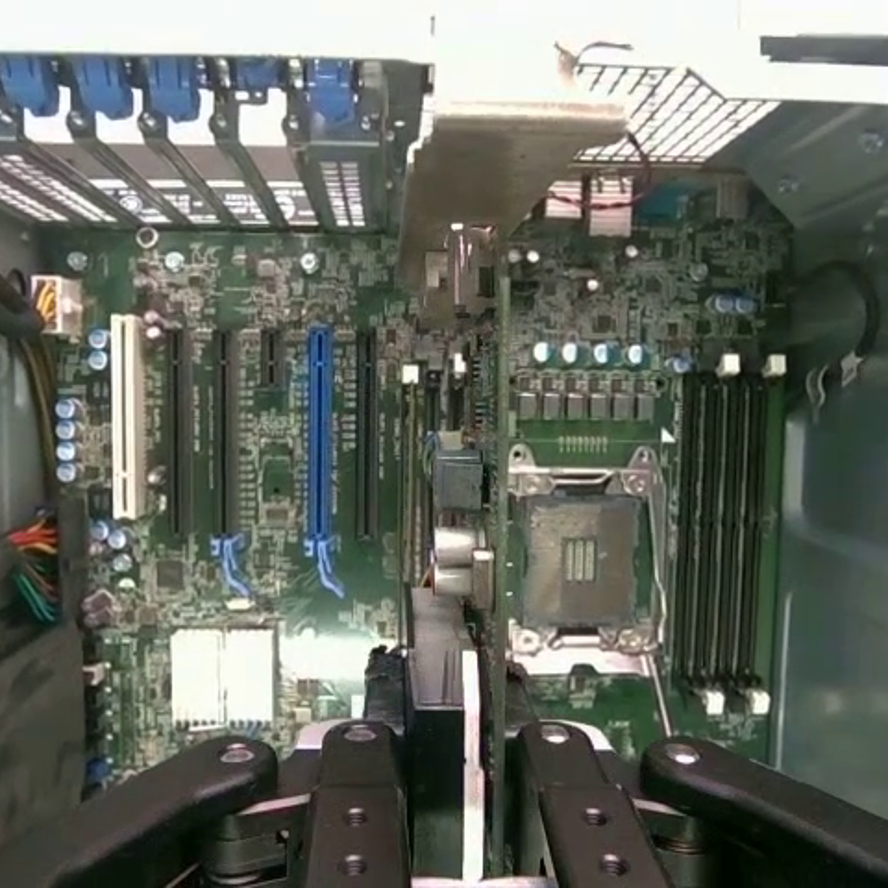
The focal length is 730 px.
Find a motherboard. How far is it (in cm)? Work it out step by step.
Location: (287, 448)
Opposite edges: (90, 506), (776, 489)
Size in pixels = sqrt((776 - 90)^2 + (506 - 489)^2) = 686 px
Physical size: about 30.4 cm
Depth = focal length * physical size / size in pixels = 730 * 30.4 / 686 = 32.3 cm
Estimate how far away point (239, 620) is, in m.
0.32
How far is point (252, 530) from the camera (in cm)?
32.1
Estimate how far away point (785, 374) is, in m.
0.32
